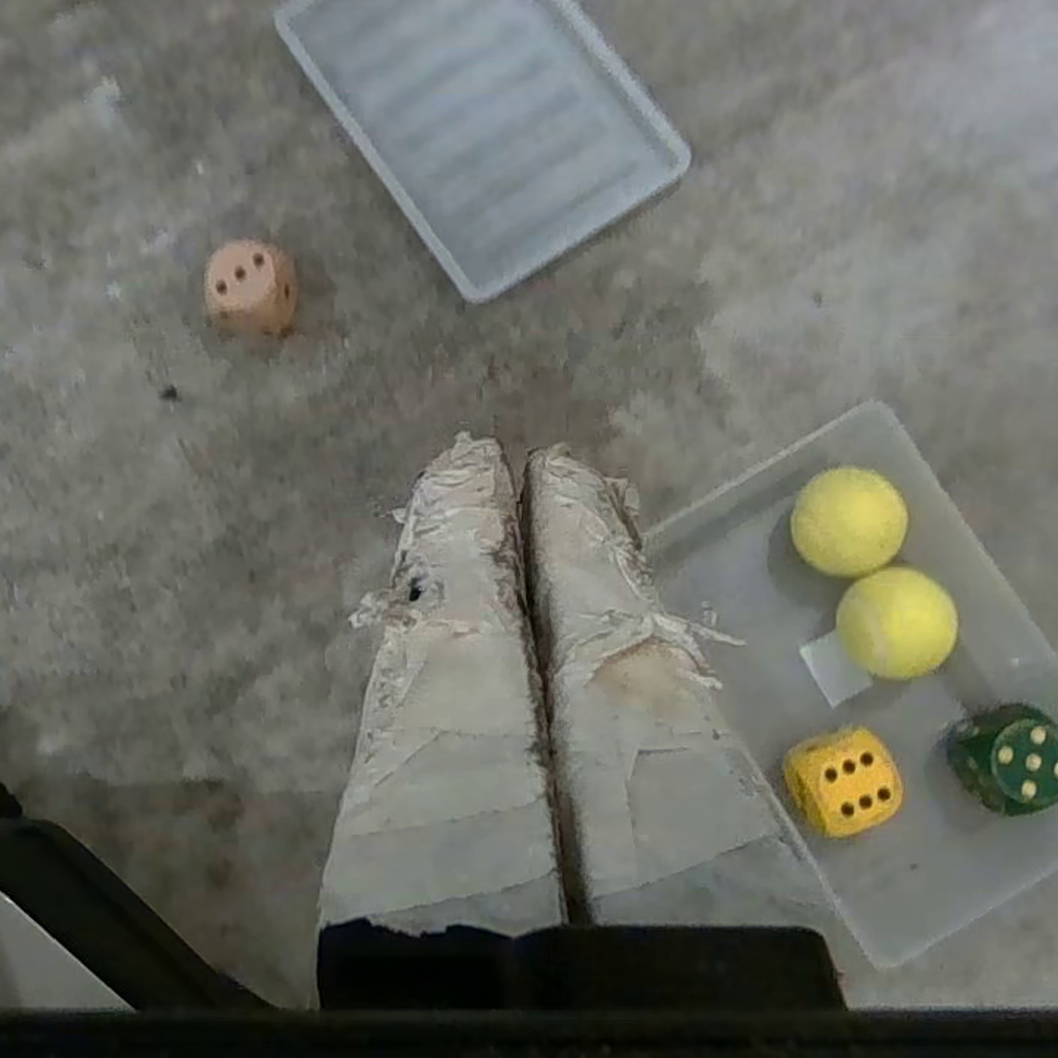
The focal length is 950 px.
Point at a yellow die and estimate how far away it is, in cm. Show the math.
Location: (838, 766)
Endpoints: (795, 802), (893, 761)
Apparent size = √((893 - 795)² + (802 - 761)²) = 106 px
Actual size ≈ 5.9 cm
Depth = focal length · actual size / apparent size = 950 · 5.9 / 106 = 52.9 cm
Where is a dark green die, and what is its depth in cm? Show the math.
Location: (1008, 747)
Endpoints: (993, 710), (1035, 812)
Apparent size = √((1035 - 993)² + (812 - 710)²) = 110 px
Actual size ≈ 5.8 cm
Depth = focal length · actual size / apparent size = 950 · 5.8 / 110 = 50.1 cm
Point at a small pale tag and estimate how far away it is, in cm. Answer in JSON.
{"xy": [838, 678], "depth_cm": 59.2}
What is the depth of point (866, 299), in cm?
63.0
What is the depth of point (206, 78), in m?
0.694
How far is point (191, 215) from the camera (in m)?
0.678
